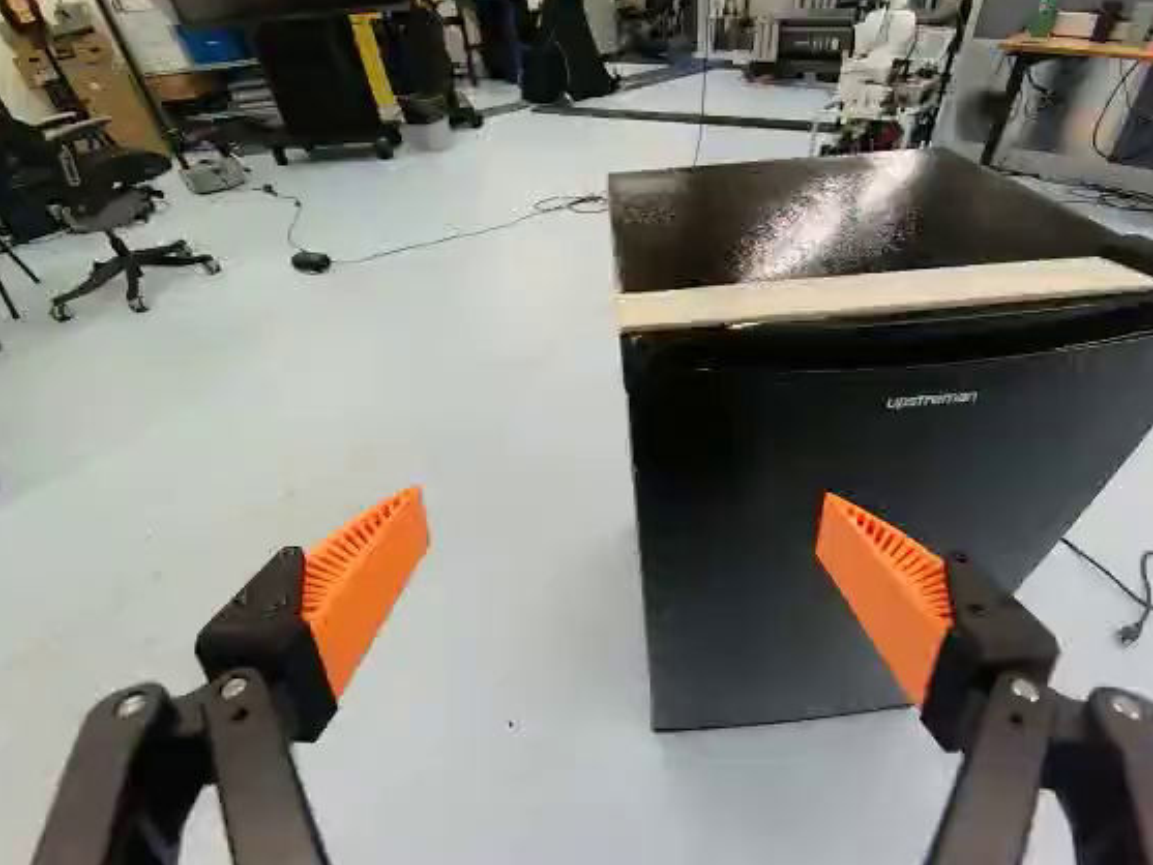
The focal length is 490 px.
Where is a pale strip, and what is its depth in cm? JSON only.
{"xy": [878, 294], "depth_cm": 38.9}
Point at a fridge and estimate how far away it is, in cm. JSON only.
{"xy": [754, 518], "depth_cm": 47.5}
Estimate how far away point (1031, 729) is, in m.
0.094
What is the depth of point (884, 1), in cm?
223.7
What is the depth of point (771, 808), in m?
0.757
